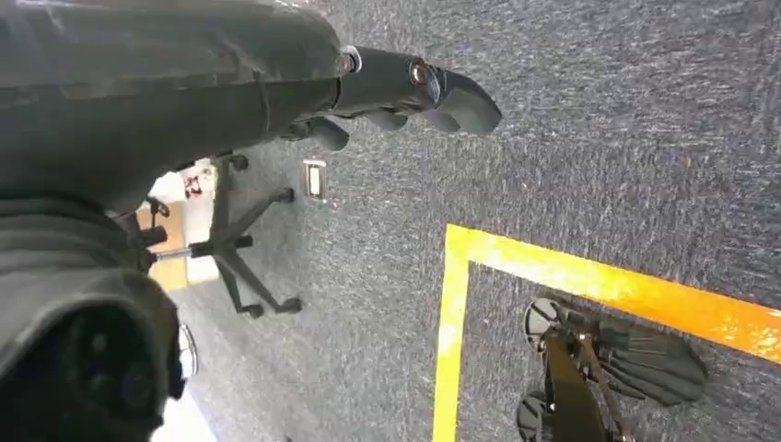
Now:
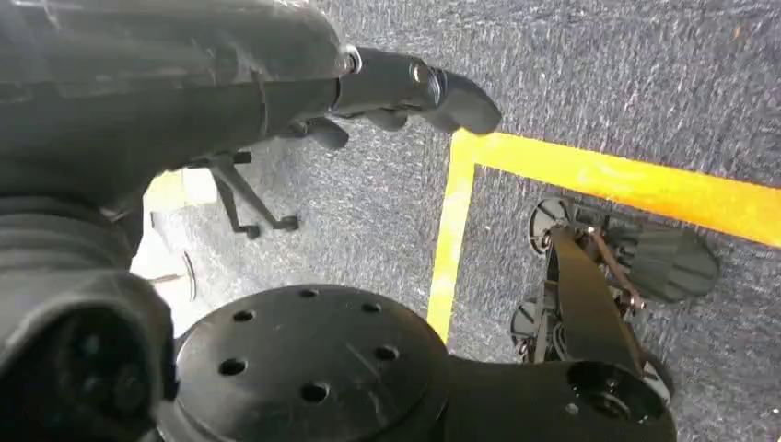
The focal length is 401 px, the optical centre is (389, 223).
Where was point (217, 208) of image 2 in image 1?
[220, 287]
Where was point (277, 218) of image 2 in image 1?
[279, 301]
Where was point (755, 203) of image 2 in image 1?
[730, 313]
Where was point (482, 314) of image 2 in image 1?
[488, 405]
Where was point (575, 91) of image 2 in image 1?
[555, 201]
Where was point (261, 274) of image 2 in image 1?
[265, 353]
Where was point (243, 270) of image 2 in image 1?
[247, 347]
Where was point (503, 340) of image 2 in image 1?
[511, 432]
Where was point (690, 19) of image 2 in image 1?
[647, 148]
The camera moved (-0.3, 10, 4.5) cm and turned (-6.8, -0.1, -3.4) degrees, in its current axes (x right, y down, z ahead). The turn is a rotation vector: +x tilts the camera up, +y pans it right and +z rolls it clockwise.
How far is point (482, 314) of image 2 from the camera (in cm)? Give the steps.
In image 1: (488, 405)
Lens distortion: small
Without the rotation = (488, 405) rotated by (6.8, 0.1, 3.4) degrees = (475, 356)
Shift in y = 356 - 314 = 42 px
Pixels from centre = 356 - 223 = 133 px
Depth = (focal length * move down - pixels from centre * move ahead) / shift = (401 * 10 - 133 * 4.5) / 42 = (4010 - 598.5) / 42 = 3411.5 / 42 = 81.2 cm
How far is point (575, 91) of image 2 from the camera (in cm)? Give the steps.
In image 1: (555, 201)
Lens distortion: small
Without the rotation = (555, 201) rotated by (6.8, 0.1, 3.4) degrees = (560, 163)
Shift in y = 163 - 91 = 72 px
Pixels from centre = 163 - 223 = -60 px
Depth = (focal length * move down - pixels from centre * move ahead) / shift = (401 * 10 - (-60) * 4.5) / 72 = (4010 - (-270)) / 72 = 4280 / 72 = 59.4 cm
